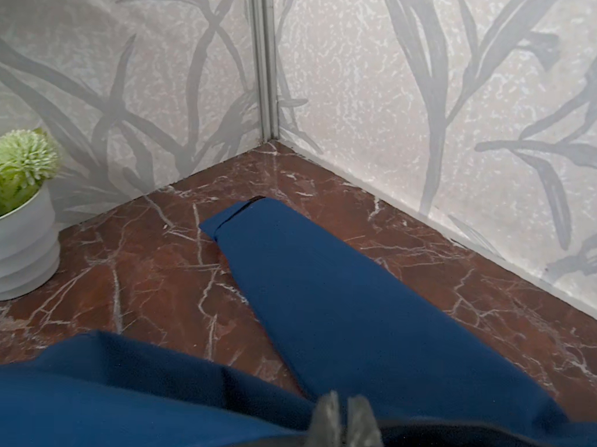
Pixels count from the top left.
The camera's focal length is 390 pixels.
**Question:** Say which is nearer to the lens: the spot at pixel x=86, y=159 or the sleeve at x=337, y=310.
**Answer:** sleeve at x=337, y=310

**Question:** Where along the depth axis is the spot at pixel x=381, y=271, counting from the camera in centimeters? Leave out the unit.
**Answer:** 52

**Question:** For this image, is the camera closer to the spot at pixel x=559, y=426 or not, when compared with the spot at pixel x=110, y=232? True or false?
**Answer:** True.

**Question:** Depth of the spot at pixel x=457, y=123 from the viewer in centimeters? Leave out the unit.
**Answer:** 53

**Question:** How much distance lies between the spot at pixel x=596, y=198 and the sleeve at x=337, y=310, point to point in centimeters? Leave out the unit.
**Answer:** 34

